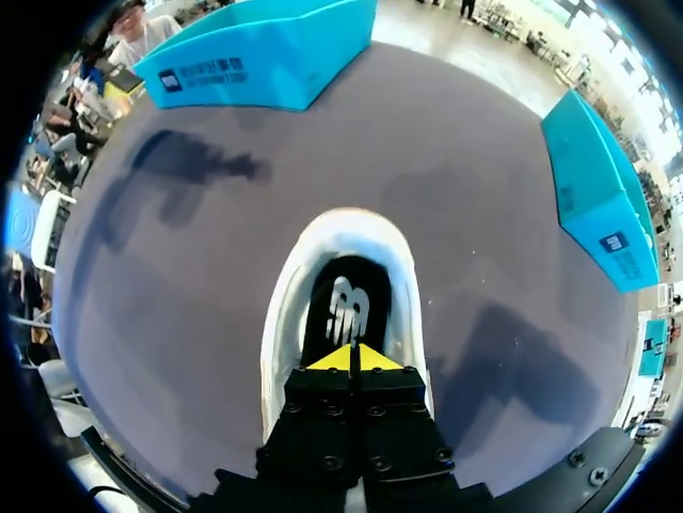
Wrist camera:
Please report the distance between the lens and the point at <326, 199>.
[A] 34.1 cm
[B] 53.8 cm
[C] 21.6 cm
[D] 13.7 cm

C

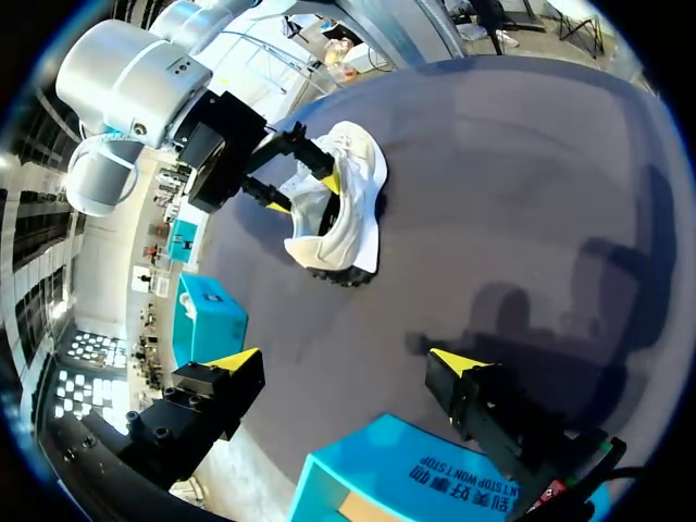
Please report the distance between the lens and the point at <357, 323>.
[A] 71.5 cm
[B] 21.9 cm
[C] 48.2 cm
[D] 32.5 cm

D

